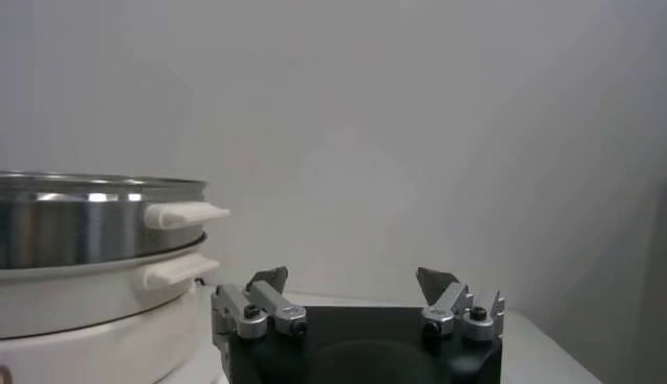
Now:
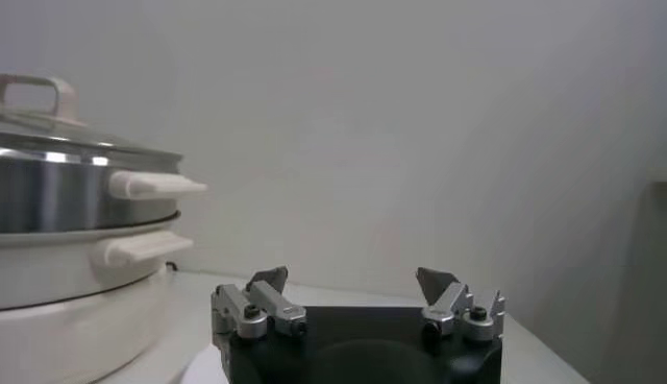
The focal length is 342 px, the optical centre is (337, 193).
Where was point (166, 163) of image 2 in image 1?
[192, 192]
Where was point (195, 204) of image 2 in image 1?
[219, 224]
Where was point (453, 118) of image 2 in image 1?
[461, 127]
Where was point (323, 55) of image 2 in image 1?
[331, 74]
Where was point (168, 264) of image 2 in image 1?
[196, 280]
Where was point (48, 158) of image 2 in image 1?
[90, 198]
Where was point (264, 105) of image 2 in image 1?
[277, 125]
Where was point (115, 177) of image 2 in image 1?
[149, 211]
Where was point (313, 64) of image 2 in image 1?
[322, 83]
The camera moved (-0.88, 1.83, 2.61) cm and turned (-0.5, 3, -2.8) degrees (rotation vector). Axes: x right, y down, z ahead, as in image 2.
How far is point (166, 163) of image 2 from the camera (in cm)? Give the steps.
In image 1: (192, 192)
Lens distortion: small
With the camera's turn undone = (192, 192) rotated by (0.5, -3, 2.8) degrees = (171, 181)
Disparity in y = 181 − 163 = 18 px
Pixels from centre = 181 − 193 = -12 px
Depth = (focal length × move down − pixels from centre × move ahead) / disparity = (342 × 1.83 − (-12) × 2.61) / 18 = (625.86 − (-31.32)) / 18 = 657.18 / 18 = 36.5 cm
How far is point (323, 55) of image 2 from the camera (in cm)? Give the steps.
In image 1: (331, 74)
Lens distortion: small
With the camera's turn undone = (331, 74) rotated by (0.5, -3, 2.8) degrees = (319, 70)
Disparity in y = 70 − 55 = 15 px
Pixels from centre = 70 − 193 = -123 px
Depth = (focal length × move down − pixels from centre × move ahead) / disparity = (342 × 1.83 − (-123) × 2.61) / 15 = (625.86 − (-321.03)) / 15 = 946.89 / 15 = 63.1 cm
